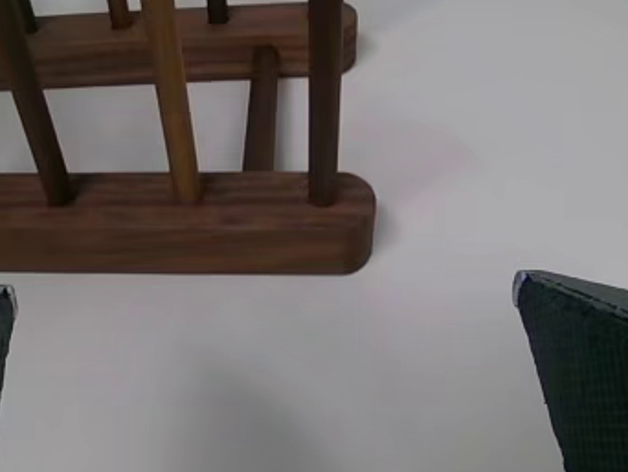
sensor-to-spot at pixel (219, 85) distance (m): 0.280
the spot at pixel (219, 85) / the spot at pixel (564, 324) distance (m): 0.209
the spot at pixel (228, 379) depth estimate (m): 0.178
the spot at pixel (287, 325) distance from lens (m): 0.192
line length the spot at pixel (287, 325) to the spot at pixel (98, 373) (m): 0.051
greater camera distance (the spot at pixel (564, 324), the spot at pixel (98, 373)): spot at pixel (98, 373)
